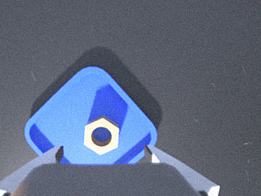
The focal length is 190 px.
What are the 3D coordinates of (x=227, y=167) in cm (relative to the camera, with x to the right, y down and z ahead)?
(15.3, 10.8, 26.6)

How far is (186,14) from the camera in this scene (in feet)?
0.79

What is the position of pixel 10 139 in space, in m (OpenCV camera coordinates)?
(-0.166, 0.060, 0.230)

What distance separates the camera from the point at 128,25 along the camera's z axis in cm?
23.4

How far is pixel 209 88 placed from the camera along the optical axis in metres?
0.25

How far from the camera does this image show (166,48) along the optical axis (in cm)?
24.1

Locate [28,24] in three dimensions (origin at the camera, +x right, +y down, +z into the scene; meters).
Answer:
(-0.134, -0.098, 0.220)

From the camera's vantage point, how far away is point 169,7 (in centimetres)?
23.7

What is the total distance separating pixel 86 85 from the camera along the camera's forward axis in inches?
9.13

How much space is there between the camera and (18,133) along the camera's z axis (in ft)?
0.76

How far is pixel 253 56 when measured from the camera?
0.26 metres

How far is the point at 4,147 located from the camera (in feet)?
0.75
